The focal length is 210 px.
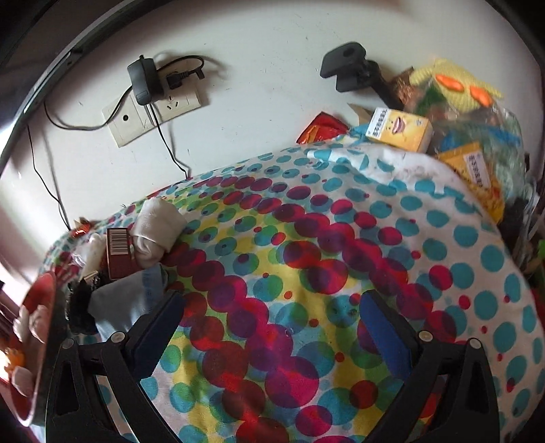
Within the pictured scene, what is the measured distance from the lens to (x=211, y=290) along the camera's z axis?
172 millimetres

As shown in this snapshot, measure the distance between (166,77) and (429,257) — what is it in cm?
39.1

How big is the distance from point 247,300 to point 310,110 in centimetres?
30.8

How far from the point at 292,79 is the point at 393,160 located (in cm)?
20.2

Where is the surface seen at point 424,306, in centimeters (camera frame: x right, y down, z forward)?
(10.7, 5.2, 11.1)

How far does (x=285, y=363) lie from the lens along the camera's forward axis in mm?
114

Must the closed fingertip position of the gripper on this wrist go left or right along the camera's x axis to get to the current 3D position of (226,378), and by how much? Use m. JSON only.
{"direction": "left", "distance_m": 0.031}

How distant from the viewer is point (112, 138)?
0.266 m

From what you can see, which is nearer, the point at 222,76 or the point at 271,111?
the point at 222,76

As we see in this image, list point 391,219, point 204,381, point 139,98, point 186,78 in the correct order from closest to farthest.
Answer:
1. point 204,381
2. point 391,219
3. point 139,98
4. point 186,78

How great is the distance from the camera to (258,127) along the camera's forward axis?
316mm

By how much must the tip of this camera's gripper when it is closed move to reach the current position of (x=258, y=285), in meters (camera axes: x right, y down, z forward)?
(-0.012, 0.007, 0.035)

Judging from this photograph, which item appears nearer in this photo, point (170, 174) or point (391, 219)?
point (391, 219)

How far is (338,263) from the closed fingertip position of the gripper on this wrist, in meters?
0.059

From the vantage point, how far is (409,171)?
0.630 ft

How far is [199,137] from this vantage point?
310 mm

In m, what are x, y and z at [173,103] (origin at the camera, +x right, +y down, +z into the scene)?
(-0.153, -0.199, 0.255)

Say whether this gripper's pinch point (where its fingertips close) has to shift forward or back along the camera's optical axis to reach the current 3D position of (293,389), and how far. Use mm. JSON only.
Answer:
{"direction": "back", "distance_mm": 29}

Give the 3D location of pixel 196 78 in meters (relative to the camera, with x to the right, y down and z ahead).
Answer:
(-0.114, -0.230, 0.240)

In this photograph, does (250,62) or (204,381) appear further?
(250,62)

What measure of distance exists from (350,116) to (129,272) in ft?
1.339

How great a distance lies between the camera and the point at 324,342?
0.384ft

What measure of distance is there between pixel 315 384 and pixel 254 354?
0.046 m

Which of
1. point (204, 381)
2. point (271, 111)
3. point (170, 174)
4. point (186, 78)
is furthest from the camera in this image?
point (170, 174)

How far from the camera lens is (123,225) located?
0.309 metres

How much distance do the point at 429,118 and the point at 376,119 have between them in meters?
0.100

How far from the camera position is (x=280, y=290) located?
6.11 inches
